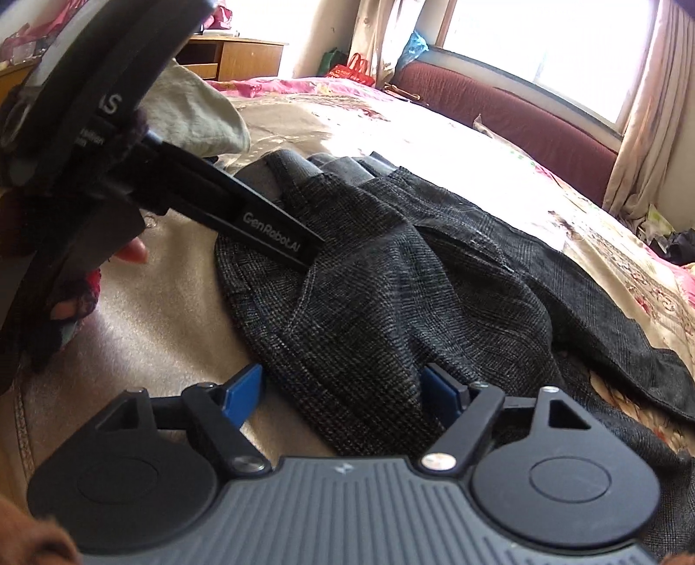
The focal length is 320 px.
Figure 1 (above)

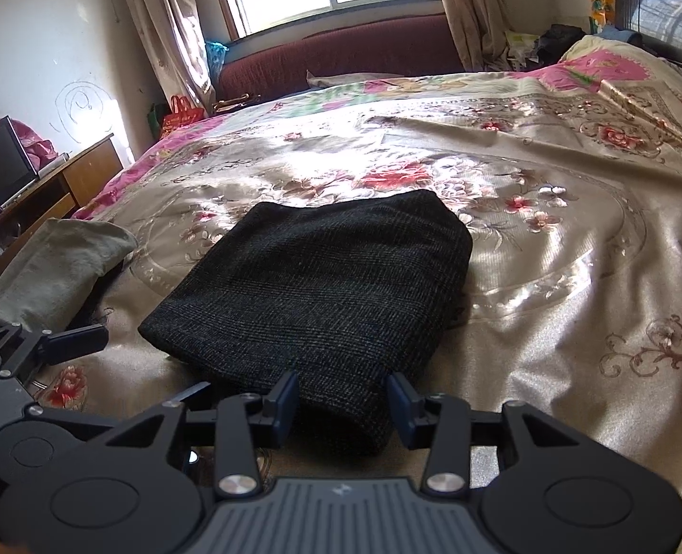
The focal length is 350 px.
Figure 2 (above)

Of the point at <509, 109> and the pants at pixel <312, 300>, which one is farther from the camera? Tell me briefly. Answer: The point at <509, 109>, by depth.
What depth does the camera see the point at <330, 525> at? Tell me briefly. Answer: 45 millimeters or so.
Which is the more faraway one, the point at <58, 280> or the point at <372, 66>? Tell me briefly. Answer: Probably the point at <372, 66>.
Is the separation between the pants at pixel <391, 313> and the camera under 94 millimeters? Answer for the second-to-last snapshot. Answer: Nope
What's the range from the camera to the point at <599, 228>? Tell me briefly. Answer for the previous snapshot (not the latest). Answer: 600 millimeters, roughly.
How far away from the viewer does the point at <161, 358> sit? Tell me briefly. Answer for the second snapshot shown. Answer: Looks like 289 millimeters.
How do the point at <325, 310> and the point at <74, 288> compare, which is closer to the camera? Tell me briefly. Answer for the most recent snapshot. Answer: The point at <325, 310>, I think.
